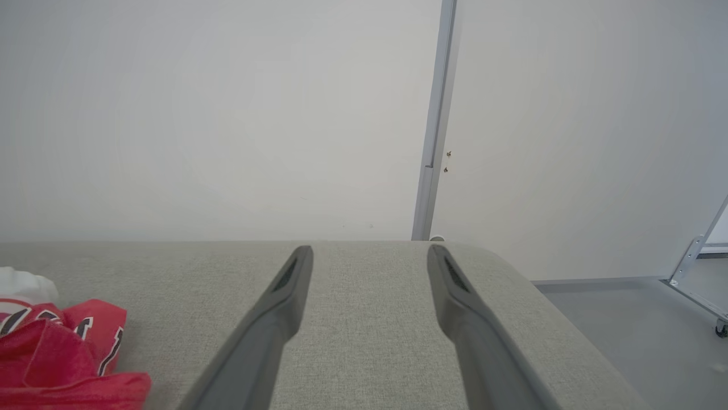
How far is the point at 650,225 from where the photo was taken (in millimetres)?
862

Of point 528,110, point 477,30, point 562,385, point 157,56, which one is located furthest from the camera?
point 528,110

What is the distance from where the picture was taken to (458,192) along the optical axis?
2.405 ft

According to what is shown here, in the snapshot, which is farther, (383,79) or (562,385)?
(383,79)

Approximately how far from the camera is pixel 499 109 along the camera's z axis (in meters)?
0.66

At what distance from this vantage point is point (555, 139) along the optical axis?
28.12 inches

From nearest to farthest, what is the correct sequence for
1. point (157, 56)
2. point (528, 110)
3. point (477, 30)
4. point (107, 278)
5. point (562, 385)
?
point (562, 385) → point (107, 278) → point (157, 56) → point (477, 30) → point (528, 110)

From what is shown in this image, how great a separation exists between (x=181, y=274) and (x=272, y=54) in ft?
1.28

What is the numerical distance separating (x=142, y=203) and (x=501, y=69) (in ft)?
2.69

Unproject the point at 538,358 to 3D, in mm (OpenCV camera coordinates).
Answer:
(173, 151, 273)

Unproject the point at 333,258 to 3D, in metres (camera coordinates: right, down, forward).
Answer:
(-0.045, 0.081, 0.422)

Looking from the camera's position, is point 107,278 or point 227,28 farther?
point 227,28

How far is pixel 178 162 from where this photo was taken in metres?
0.54

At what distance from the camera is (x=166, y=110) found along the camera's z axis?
504mm

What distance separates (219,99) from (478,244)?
72.7cm

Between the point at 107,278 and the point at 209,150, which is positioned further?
the point at 209,150

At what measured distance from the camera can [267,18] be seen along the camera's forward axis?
479mm

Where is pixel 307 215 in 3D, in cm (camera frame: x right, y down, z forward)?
(-12.2, 2.4, 62.6)

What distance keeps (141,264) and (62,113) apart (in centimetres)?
35.3

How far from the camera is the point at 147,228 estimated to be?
0.58 m

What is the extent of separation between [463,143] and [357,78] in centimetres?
30.7

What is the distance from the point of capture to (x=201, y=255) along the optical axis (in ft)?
1.33

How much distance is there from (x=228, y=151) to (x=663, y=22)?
1.05 meters
